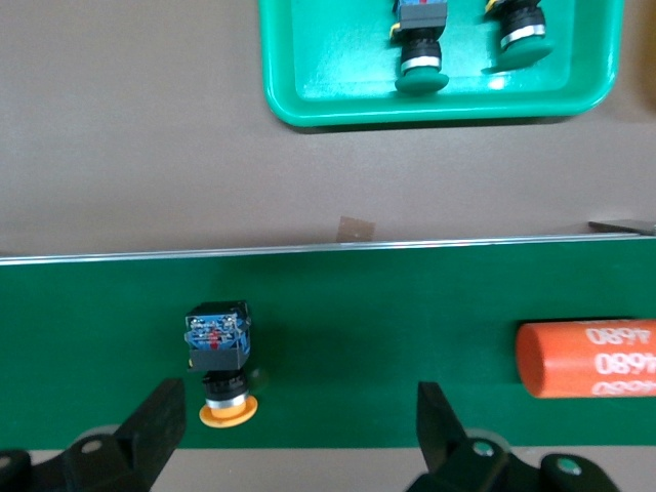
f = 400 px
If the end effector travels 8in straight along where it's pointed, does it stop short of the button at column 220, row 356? No.
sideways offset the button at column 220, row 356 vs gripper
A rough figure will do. 2in to the left.
